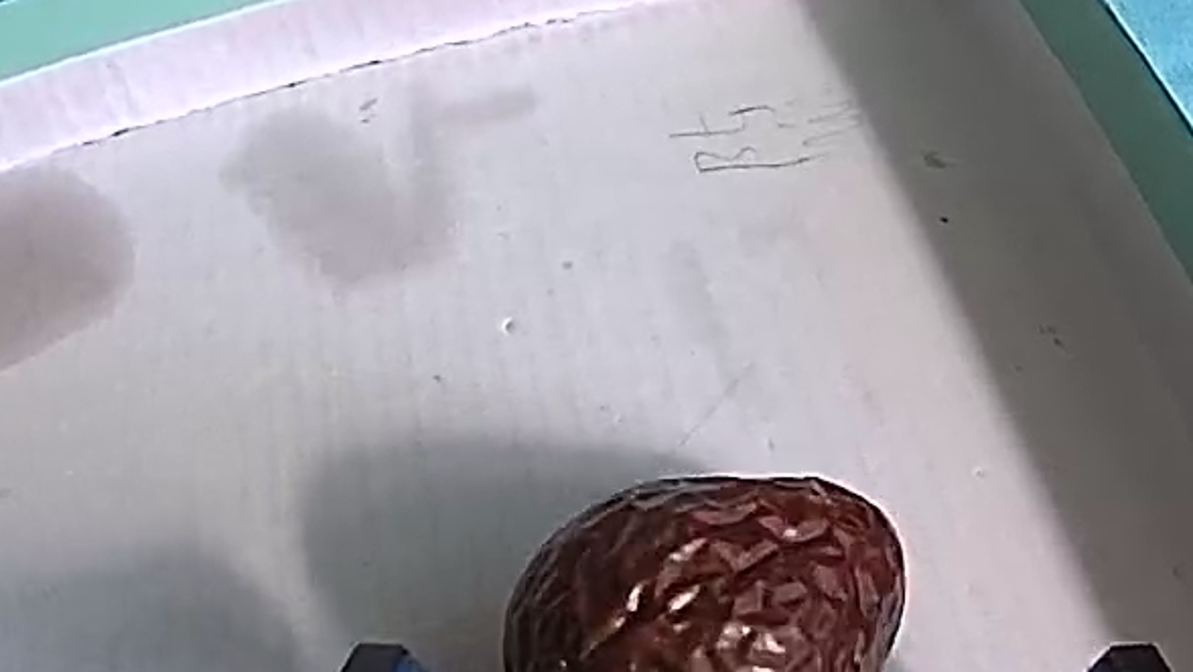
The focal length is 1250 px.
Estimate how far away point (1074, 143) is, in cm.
17.5
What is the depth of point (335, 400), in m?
0.161
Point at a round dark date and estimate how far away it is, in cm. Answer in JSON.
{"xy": [703, 634], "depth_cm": 11.3}
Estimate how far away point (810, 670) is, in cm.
11.6
